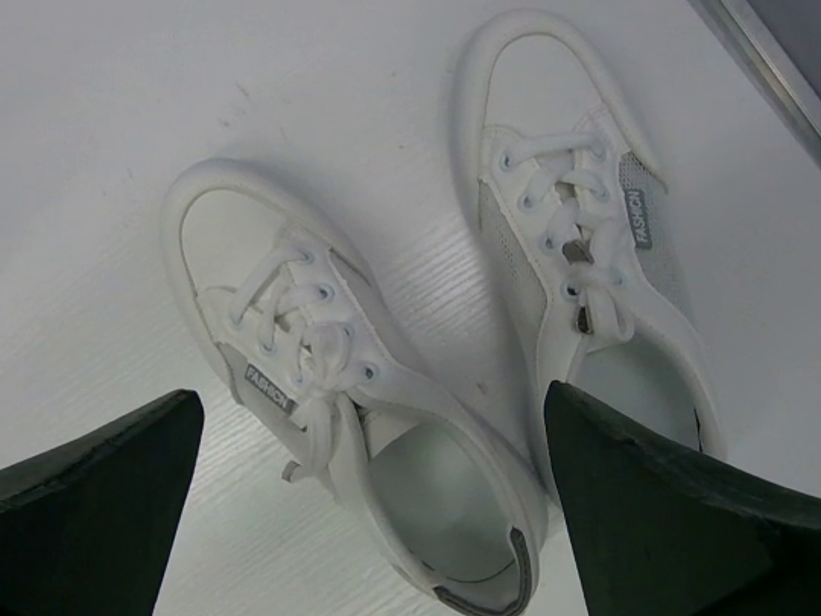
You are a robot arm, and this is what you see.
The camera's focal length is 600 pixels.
Operator: How wide does the hand have to open to take the white sneaker located at (286, 314), in inches?
Robot: 2.6 inches
Operator: distance from camera to the white sneaker located at (286, 314), in inches?
Robot: 9.6 inches
Operator: The white sneaker located at (286, 314) — real length, in inches?
Robot: 9.0 inches
